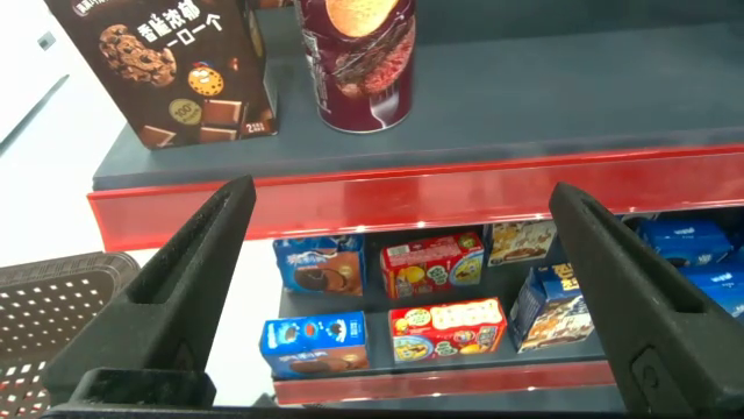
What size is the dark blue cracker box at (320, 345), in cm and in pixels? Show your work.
Real size: about 13.6 cm
Opposite edges: (261, 351), (365, 341)
Size in the image = sqrt((365 - 261)^2 + (351 - 341)^2) = 104 px
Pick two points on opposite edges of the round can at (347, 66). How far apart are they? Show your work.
Real size: about 6.1 cm
Opposite edges: (309, 66), (412, 66)
Size in the image = 412 - 309 = 103 px
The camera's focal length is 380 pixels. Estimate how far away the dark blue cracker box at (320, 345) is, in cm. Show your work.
Depth = focal length * real size / size in the image = 380 * 13.6 / 104 = 49.7 cm
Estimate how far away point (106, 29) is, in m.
0.192
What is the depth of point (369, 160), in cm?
23.8
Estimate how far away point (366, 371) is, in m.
0.550
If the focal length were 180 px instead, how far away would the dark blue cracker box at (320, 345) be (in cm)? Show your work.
Depth = focal length * real size / size in the image = 180 * 13.6 / 104 = 23.5 cm
